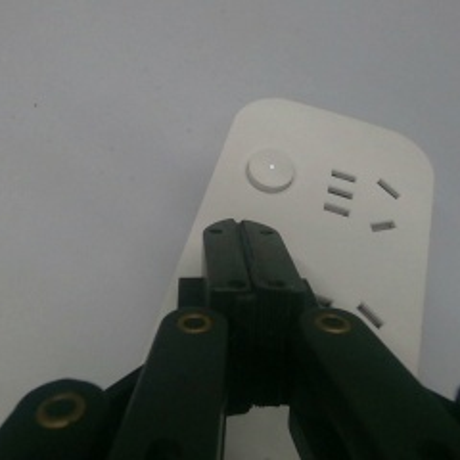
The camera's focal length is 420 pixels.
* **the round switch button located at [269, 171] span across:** 0.6 inches.
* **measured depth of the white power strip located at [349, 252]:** 4.6 inches.
